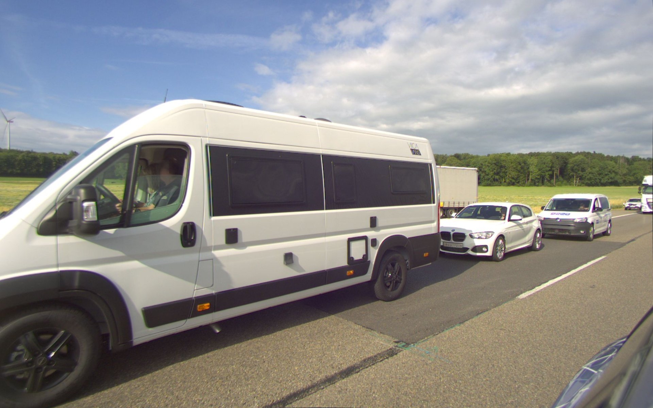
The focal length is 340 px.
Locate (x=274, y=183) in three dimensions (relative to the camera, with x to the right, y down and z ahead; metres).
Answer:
(-0.61, -0.21, 4.33)

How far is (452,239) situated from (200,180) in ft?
22.9

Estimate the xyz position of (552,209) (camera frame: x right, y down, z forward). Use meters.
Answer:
(9.26, 0.35, 13.60)

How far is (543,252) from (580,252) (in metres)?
1.02

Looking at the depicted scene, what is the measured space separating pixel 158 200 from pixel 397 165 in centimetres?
336

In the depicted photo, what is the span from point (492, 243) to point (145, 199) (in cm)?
758

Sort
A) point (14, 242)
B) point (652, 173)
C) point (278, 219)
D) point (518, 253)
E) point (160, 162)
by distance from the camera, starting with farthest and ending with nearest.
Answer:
point (652, 173)
point (518, 253)
point (278, 219)
point (160, 162)
point (14, 242)

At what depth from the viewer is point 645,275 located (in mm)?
6568

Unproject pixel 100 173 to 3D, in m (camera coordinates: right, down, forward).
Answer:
(-2.77, -0.32, 4.23)

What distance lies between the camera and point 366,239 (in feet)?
14.9

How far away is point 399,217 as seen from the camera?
5.03 m

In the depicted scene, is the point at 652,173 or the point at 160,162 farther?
the point at 652,173

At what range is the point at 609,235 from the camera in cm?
1370

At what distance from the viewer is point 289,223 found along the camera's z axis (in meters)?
3.75

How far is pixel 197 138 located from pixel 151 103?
0.48 metres

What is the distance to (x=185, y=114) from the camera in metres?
3.14

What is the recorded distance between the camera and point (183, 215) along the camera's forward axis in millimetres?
3022

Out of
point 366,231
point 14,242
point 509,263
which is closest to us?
point 14,242

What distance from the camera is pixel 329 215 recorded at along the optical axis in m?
4.14

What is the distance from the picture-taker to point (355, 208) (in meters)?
4.44

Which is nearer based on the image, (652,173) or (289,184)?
(289,184)

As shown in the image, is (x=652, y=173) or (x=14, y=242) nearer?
(x=14, y=242)

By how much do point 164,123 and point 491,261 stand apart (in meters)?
7.67
